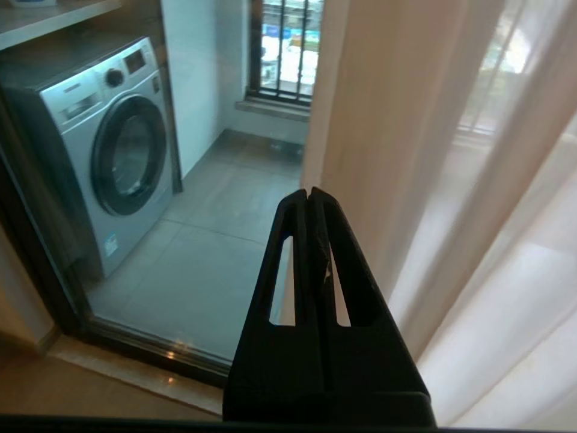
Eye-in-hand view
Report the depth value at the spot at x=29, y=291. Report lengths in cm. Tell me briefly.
The distance from the camera to the spot at x=29, y=291 is 118.3cm.
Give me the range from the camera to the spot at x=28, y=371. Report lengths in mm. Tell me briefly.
In camera coordinates, the spot at x=28, y=371 has a depth of 1268mm.
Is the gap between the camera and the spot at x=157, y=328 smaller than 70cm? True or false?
False.
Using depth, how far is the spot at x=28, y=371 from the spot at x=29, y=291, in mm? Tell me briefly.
Taking depth into account, the spot at x=28, y=371 and the spot at x=29, y=291 are 307mm apart.
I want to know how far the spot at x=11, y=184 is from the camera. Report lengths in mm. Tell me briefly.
From the lens, the spot at x=11, y=184 is about 915mm away.
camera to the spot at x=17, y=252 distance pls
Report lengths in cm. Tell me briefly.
The estimated depth of the spot at x=17, y=252 from the camera is 109.0cm.
